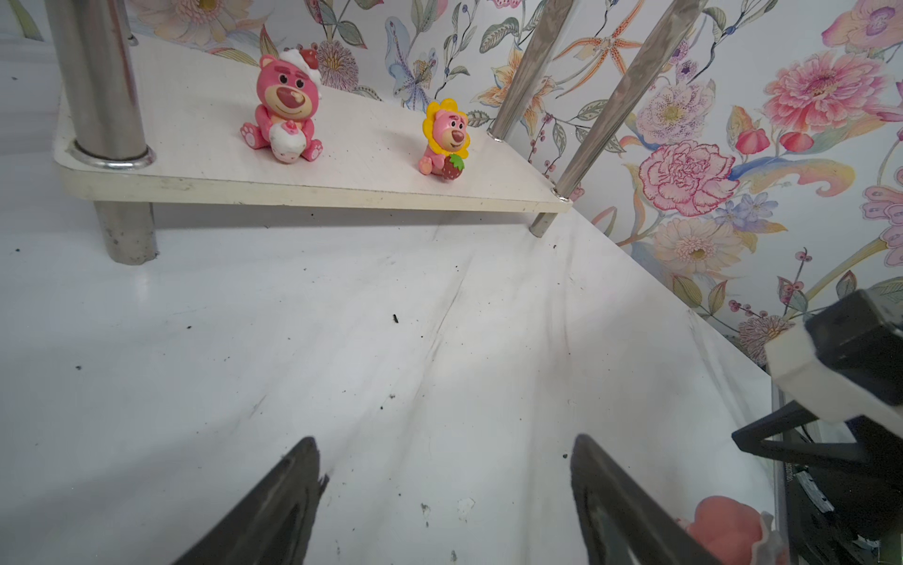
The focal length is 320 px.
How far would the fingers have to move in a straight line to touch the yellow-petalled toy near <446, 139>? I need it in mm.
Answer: The gap from the gripper tips to the yellow-petalled toy near <446, 139> is around 262 mm.
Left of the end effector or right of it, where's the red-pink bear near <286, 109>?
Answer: The side of the gripper that the red-pink bear near <286, 109> is on is the left.
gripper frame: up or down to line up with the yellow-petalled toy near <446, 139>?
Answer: In the tool frame, the vertical direction toward the yellow-petalled toy near <446, 139> is up.
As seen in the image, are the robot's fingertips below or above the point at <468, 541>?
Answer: The robot's fingertips appear above the point at <468, 541> in the image.
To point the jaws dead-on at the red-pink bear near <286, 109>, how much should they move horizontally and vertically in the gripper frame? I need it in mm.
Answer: The sideways and vertical offset from the gripper's axis to the red-pink bear near <286, 109> is 101 mm to the left and 85 mm up.
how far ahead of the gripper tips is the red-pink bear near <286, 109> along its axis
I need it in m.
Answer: Ignoring sideways offset, the red-pink bear near <286, 109> is ahead of the fingertips along the gripper's pointing direction by 0.167 m.
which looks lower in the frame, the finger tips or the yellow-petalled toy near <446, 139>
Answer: The finger tips are lower in the frame.
